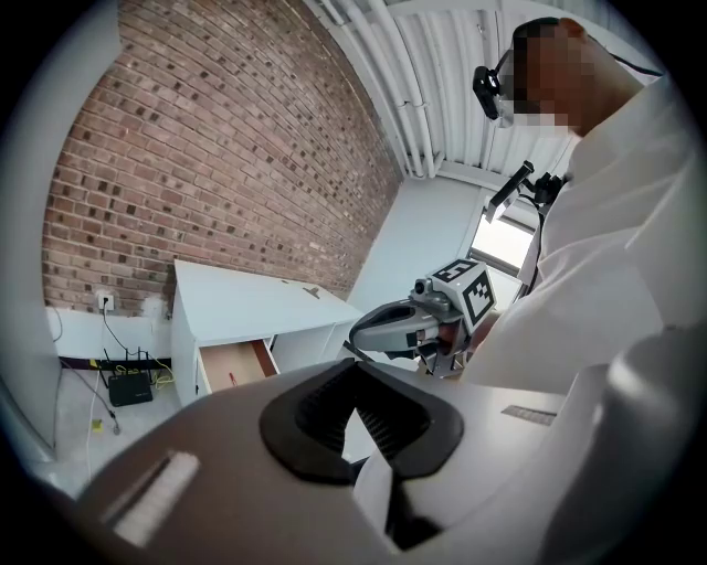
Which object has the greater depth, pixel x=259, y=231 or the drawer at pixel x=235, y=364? pixel x=259, y=231
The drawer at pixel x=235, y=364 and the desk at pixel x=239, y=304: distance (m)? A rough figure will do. around 0.26 m
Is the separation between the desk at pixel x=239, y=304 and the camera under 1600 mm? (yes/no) yes
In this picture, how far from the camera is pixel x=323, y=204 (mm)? around 1310 mm
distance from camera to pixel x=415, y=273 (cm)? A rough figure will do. around 204 cm
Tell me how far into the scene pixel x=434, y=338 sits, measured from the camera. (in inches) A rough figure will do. around 8 in
